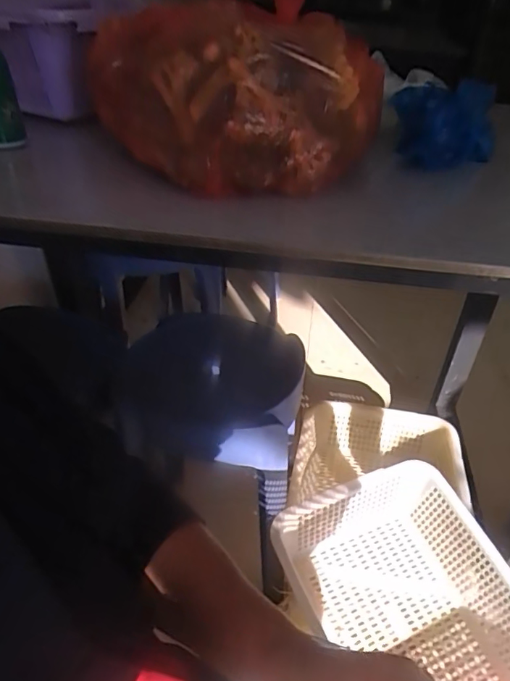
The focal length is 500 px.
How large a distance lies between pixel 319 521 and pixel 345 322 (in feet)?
2.888

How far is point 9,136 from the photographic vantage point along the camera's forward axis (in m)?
0.568

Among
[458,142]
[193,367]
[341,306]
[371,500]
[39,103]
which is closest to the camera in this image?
[458,142]

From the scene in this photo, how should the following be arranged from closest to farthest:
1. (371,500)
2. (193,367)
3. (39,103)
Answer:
(39,103) → (193,367) → (371,500)

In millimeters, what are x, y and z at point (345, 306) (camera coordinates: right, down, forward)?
(283, -98, 1544)

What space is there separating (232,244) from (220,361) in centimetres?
36.5

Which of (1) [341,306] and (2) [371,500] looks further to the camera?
(1) [341,306]

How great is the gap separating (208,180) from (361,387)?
1.019 metres

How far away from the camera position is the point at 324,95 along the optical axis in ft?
1.521

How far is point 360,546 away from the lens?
78.4 cm

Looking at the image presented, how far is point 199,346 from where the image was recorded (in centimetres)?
75.5

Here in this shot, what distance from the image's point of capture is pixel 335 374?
1452 millimetres

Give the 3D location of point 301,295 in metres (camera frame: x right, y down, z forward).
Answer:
(0.159, -0.137, 1.659)

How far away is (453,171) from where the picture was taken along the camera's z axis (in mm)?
579

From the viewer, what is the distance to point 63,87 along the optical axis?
0.614 meters

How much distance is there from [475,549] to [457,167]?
54.1 centimetres

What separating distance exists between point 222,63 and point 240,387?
40.0 cm

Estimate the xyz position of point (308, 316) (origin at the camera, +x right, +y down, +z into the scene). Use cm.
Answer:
(18.0, -7.1, 162.9)

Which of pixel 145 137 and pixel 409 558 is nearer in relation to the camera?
pixel 145 137

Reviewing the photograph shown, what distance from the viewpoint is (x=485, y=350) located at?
160.0cm

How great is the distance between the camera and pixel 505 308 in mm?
1517

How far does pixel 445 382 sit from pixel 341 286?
507 millimetres

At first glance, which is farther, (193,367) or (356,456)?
(356,456)
